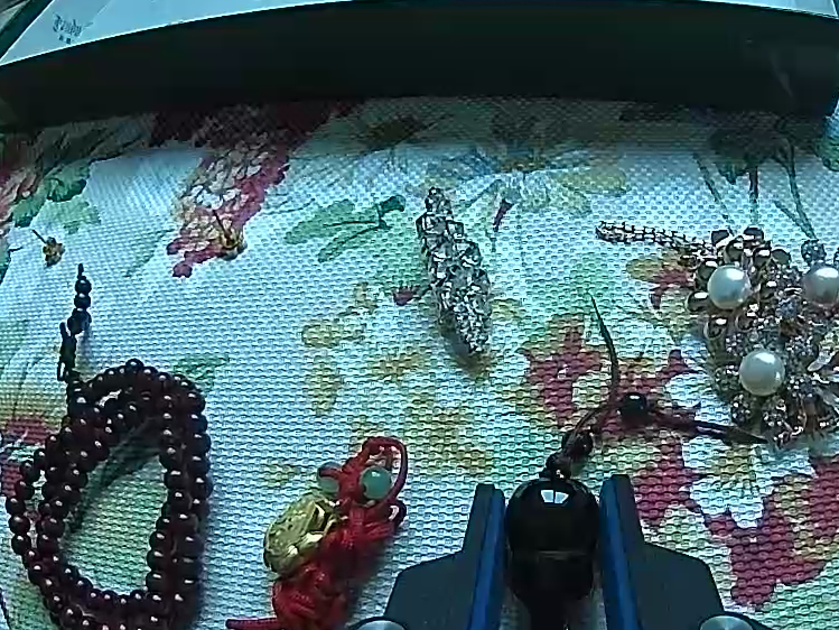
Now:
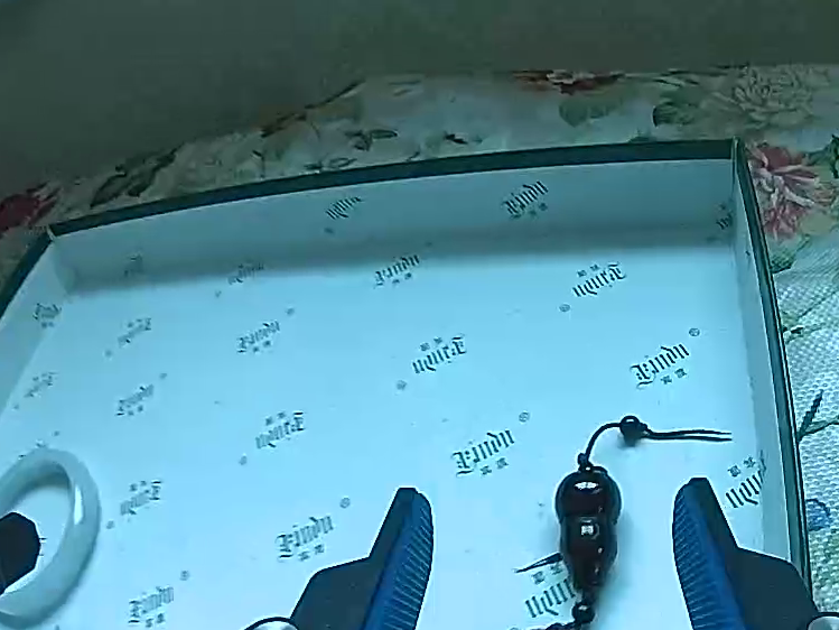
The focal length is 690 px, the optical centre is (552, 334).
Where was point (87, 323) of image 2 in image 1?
out of view
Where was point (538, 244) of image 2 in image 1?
out of view
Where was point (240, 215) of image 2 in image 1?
out of view
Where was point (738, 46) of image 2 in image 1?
out of view
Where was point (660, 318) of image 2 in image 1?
out of view
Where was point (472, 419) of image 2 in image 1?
out of view
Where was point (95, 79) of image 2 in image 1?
out of view
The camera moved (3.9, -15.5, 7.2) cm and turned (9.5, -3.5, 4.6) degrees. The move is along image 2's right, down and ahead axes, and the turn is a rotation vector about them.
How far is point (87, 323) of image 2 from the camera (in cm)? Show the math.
Match in image 1: out of view, so can't triangulate
Depth by eye ≈ 27.5 cm
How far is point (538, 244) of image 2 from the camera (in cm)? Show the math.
Match in image 1: out of view, so can't triangulate
Depth by eye ≈ 25.3 cm
